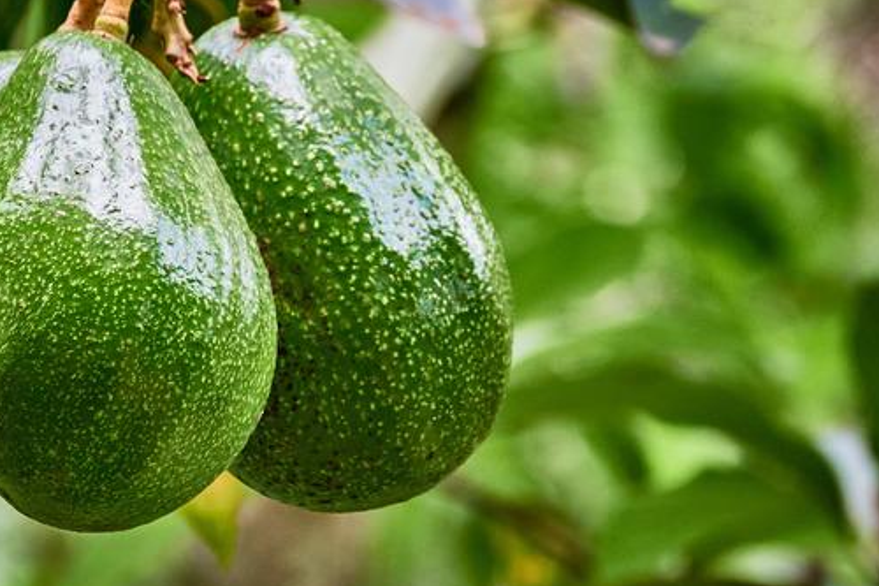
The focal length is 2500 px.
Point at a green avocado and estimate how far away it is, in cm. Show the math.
Location: (94, 296)
Edges: (76, 32), (111, 528)
Span in the image = √((111 - 76)² + (528 - 32)²) = 497 px
Actual span ≈ 10.9 cm
Depth = focal length × actual span / span in the image = 2500 × 10.9 / 497 = 54.8 cm
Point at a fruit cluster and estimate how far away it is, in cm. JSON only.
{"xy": [143, 285], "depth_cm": 54.5}
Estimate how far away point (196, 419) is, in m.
0.547
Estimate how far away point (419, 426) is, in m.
0.587
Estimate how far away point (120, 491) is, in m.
0.551
